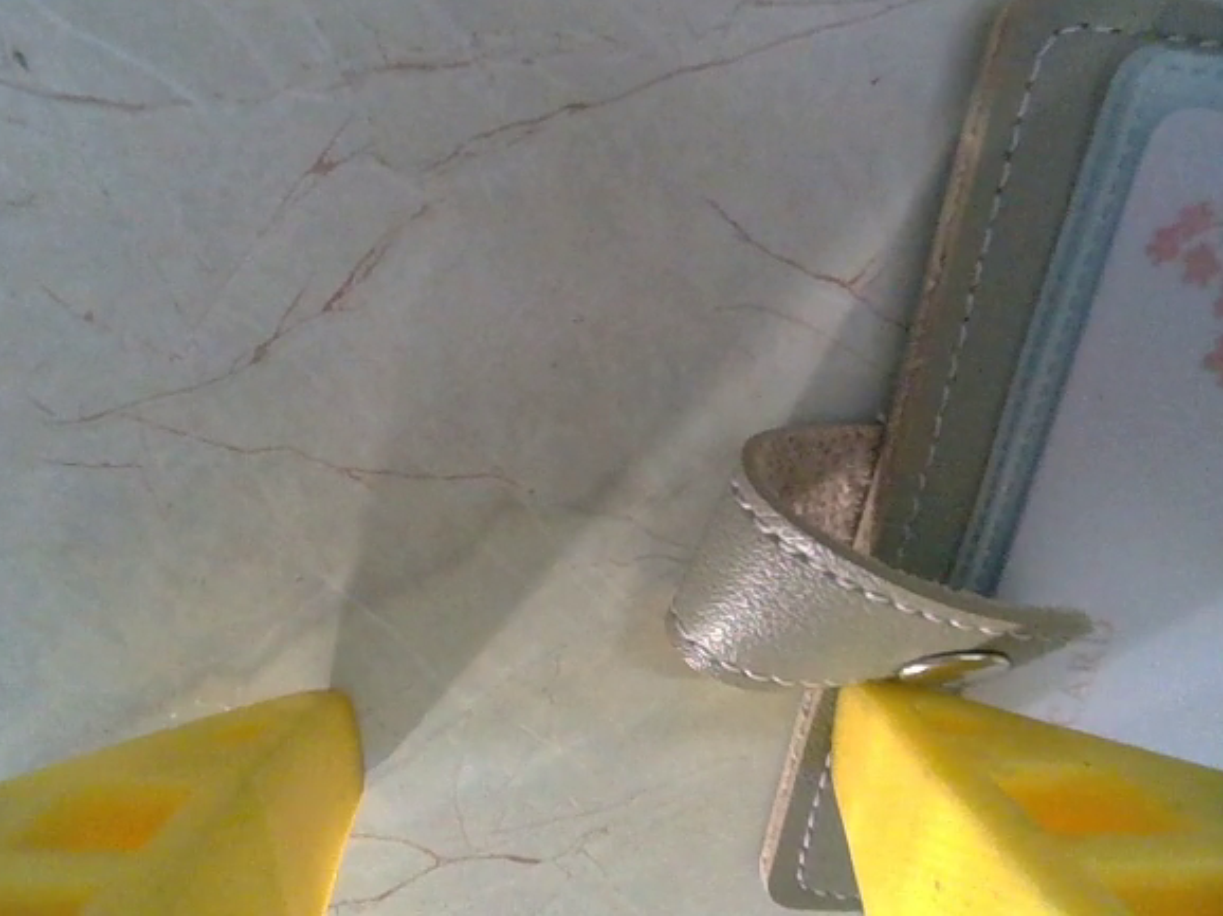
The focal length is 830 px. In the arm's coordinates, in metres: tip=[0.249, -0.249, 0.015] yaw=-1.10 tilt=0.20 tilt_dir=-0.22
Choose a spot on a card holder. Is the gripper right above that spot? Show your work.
Card holder: pixel (849, 561)
Where the gripper would land: (587, 724)
Offset right in the image ≈ 0.019 m
Offset up in the image ≈ 0.029 m
Image right, in the arm's axes = (cos(yaw), sin(yaw)) = (cos(-1.10), sin(-1.10)) = (0.454, -0.891)
Image up, in the arm's axes = (-sin(yaw), cos(yaw)) = (0.891, 0.454)
Move = offset right × image right + offset up × image up = 0.019 × (0.454, -0.891) + 0.029 × (0.891, 0.454) = (0.034, -0.004) m
Goal = tip + move = (0.249, -0.249) + (0.034, -0.004) = (0.283, -0.253) m
Distance to move = √(0.034² + (-0.004)²) = 0.034 m
Lined up (within 0.02 m)? 0.034 ≥ 0.02, so no
